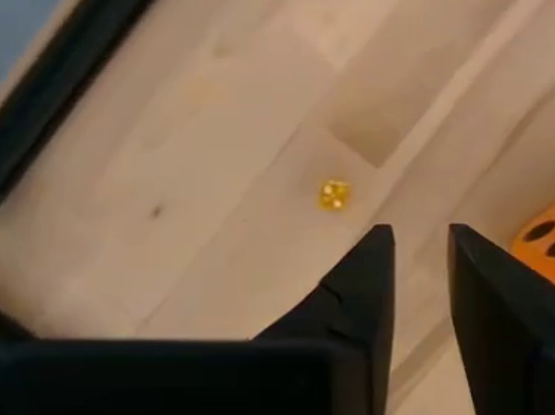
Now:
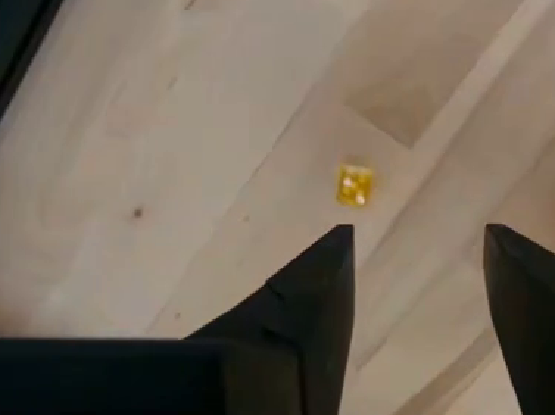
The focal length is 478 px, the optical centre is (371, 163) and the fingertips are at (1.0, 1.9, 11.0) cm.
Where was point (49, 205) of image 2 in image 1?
[84, 202]
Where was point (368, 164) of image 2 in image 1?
[345, 179]
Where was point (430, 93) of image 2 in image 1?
[396, 127]
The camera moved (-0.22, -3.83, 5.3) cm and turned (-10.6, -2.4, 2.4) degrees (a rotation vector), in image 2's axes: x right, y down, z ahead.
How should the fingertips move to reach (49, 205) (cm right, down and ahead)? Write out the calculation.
In image 1: (84, 202)
Lens distortion: small
With the camera's turn undone = (84, 202) rotated by (10.6, 2.4, -2.4) degrees = (111, 125)
Parallax in y = 125 - 205 = -80 px
Pixels from centre = 125 - 163 = -38 px
Depth = (focal length * move down - pixels from centre * move ahead) / parallax = (478 * (-3.83) - (-38) * 5.3) / (-80) = (-1830.74 - (-201.4)) / (-80) = -1629.34 / (-80) = 20.4 cm
Right of the camera: about -13.9 cm
Down from the camera: about 1.8 cm
From the fingertips = (right, down, depth) - fingertips = (-13.9, 1.8, 20.4) - (1.0, 1.9, 11.0) = (-14.9, -0.1, 9.4) cm
Between the fingers? no
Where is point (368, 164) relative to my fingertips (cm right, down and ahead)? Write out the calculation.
In image 1: (345, 179)
Lens distortion: small
With the camera's turn undone = (345, 179) rotated by (10.6, 2.4, -2.4) degrees = (364, 91)
Parallax in y = 91 - 164 = -73 px
Pixels from centre = 91 - 163 = -72 px
Depth = (focal length * move down - pixels from centre * move ahead) / parallax = (478 * (-3.83) - (-72) * 5.3) / (-73) = (-1830.74 - (-381.6)) / (-73) = -1449.14 / (-73) = 19.9 cm
Right of the camera = (x - centre x) * depth / focal length = (368 - 371) * 19.9 / 478 = -0.1 cm
Down from the camera = (y - centre y) * depth / focal length = (164 - 163) * 19.9 / 478 = 0.0 cm
From the fingertips = (right, down, depth) - fingertips = (-0.1, 0.0, 19.9) - (1.0, 1.9, 11.0) = (-1.1, -1.9, 8.9) cm
Between the fingers? no
